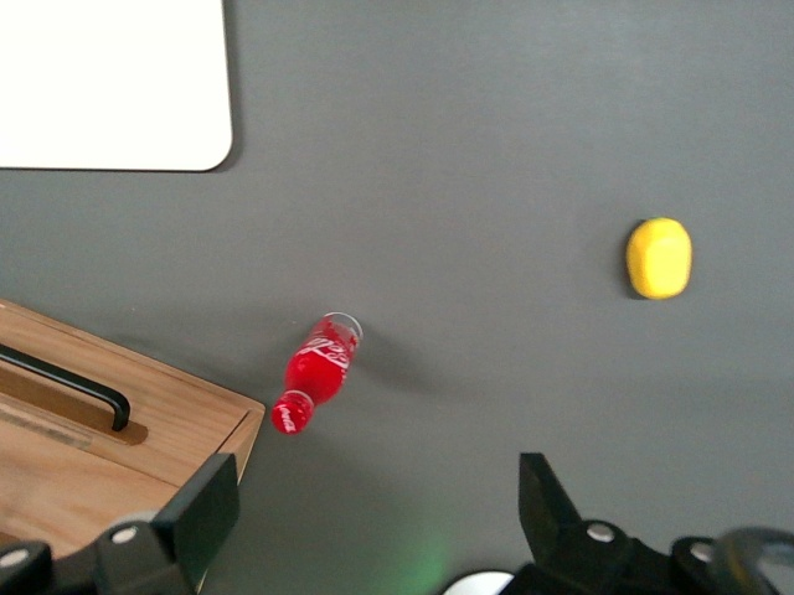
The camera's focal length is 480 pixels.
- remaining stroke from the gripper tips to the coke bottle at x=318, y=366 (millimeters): 261
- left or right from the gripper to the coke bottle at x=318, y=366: left
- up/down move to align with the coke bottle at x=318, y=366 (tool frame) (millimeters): 40 down
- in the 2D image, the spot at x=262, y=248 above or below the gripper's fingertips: above
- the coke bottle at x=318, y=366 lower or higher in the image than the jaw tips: higher
